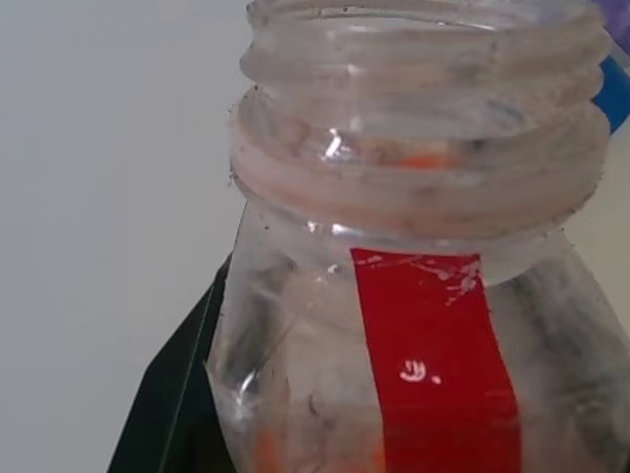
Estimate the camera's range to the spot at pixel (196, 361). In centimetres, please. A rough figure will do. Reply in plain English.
The depth of the spot at pixel (196, 361) is 7 cm.
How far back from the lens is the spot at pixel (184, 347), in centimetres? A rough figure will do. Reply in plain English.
The spot at pixel (184, 347) is at a depth of 7 cm.
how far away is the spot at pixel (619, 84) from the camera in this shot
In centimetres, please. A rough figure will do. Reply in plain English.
Relative to the camera, the spot at pixel (619, 84) sits at a depth of 48 cm.
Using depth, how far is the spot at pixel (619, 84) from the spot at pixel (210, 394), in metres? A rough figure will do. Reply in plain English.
The vector from the spot at pixel (619, 84) to the spot at pixel (210, 394) has a length of 0.53 m.
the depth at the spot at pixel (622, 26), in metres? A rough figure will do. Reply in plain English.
The z-distance from the camera to the spot at pixel (622, 26) is 0.54 m.
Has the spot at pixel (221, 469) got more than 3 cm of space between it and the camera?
Yep
